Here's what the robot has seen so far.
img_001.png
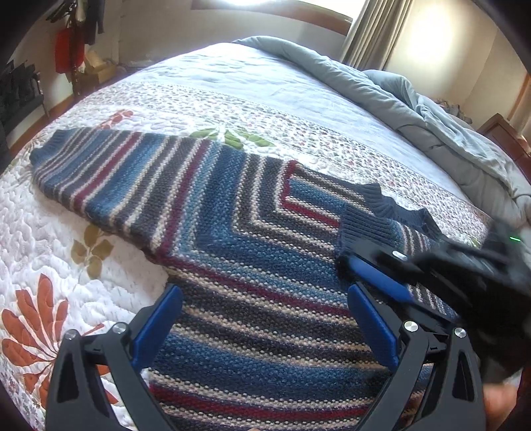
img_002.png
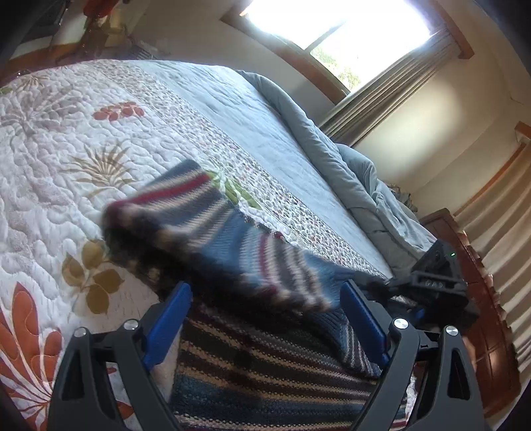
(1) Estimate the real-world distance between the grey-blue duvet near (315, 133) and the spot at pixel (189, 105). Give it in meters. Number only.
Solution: 0.715
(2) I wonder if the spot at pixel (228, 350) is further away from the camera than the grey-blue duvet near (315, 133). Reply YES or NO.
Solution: NO
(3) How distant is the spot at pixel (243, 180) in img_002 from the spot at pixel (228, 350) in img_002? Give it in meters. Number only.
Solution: 0.302
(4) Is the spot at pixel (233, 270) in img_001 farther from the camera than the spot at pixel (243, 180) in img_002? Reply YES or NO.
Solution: NO
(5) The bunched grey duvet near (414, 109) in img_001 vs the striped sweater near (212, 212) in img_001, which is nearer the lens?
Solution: striped sweater
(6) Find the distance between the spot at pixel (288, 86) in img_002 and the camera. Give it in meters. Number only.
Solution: 1.475
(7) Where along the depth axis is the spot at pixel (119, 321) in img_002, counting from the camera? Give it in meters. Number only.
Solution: 0.109
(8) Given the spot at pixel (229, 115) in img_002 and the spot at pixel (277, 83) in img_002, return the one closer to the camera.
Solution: spot at pixel (229, 115) in img_002
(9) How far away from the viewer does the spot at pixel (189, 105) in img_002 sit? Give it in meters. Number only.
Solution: 0.420
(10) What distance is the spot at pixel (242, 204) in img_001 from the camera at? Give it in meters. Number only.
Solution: 0.203
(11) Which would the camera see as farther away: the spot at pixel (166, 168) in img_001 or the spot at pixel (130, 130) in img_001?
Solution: spot at pixel (130, 130) in img_001
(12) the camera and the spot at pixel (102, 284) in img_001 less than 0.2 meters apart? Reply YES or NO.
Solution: YES
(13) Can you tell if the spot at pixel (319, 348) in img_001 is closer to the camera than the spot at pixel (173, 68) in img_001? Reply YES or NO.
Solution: YES
